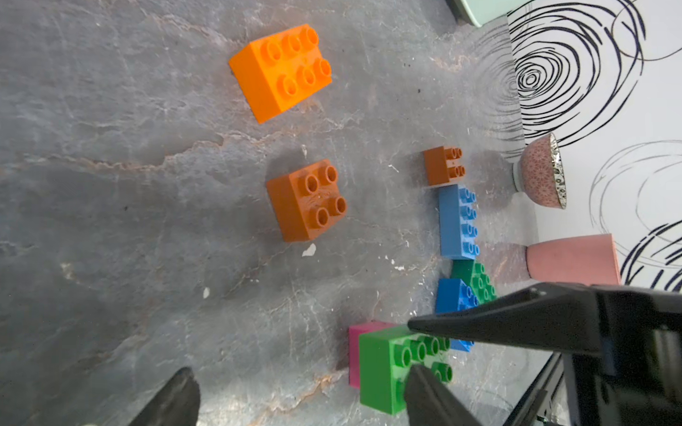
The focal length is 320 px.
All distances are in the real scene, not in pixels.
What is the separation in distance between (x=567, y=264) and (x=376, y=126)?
0.436 metres

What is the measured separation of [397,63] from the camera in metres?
0.288

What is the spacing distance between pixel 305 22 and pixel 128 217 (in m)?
0.156

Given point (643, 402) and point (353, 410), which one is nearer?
point (643, 402)

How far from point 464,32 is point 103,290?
1.682 feet

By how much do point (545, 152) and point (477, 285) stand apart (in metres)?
0.314

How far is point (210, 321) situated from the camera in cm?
12.8

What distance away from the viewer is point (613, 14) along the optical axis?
2.143 feet

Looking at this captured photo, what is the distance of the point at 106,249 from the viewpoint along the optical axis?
3.93 inches

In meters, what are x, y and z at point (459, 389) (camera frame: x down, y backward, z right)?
(0.149, -0.311, 0.104)

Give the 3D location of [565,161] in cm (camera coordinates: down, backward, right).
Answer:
(-9.9, -69.4, 44.1)

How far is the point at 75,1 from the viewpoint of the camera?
9.7 cm

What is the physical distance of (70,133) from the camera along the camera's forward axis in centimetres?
9.4

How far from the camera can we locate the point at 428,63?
345 mm

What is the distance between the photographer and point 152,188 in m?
0.114

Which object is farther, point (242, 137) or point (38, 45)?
point (242, 137)

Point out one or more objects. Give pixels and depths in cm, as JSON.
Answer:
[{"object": "orange brick", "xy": [283, 70], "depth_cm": 14.9}]

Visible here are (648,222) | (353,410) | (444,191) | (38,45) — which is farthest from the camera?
(648,222)
